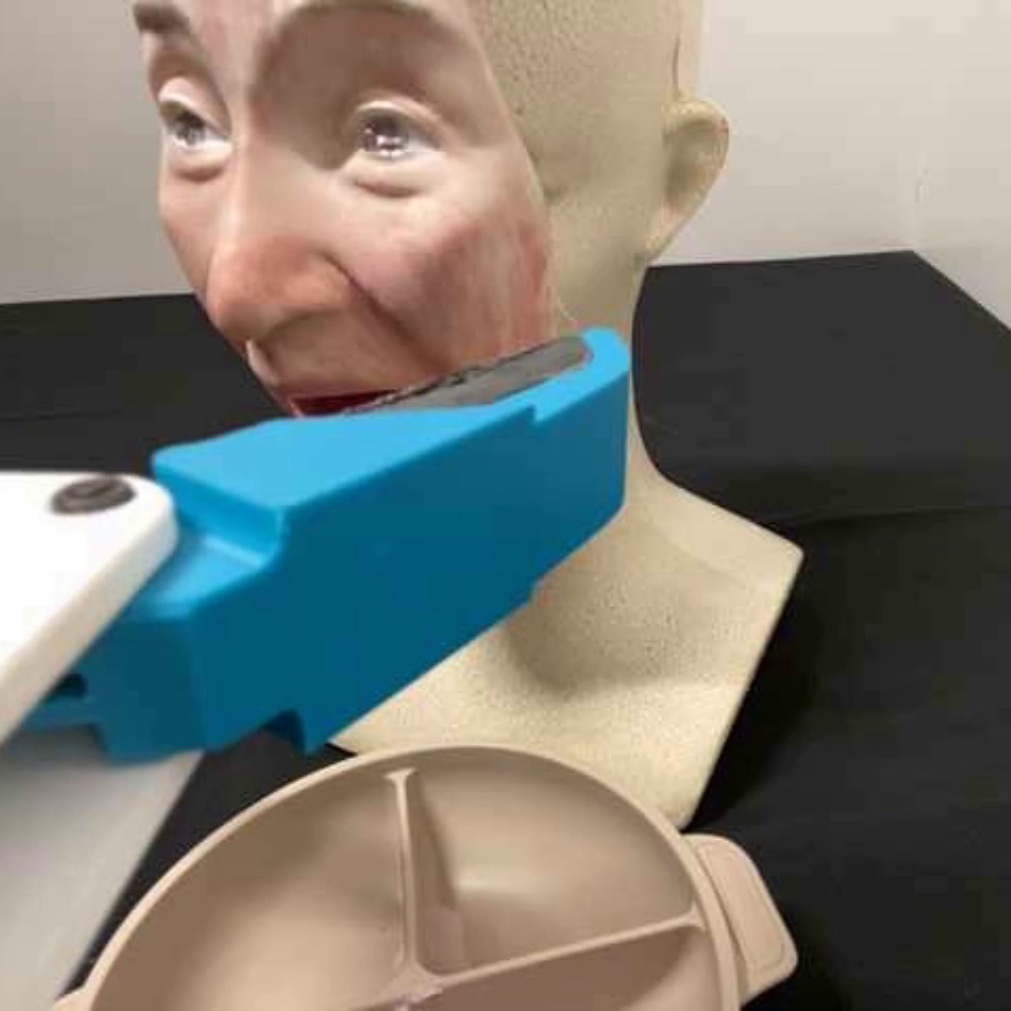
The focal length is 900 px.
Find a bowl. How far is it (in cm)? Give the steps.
Location: (439, 906)
Endpoints: (163, 878), (759, 878)
Apparent span = 759 - 163 = 596 px
Actual span ≈ 18.0 cm
Depth = focal length * actual span / apparent span = 900 * 18.0 / 596 = 27.2 cm
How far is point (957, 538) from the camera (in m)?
0.494
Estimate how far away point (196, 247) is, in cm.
24.2
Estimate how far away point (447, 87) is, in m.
0.217
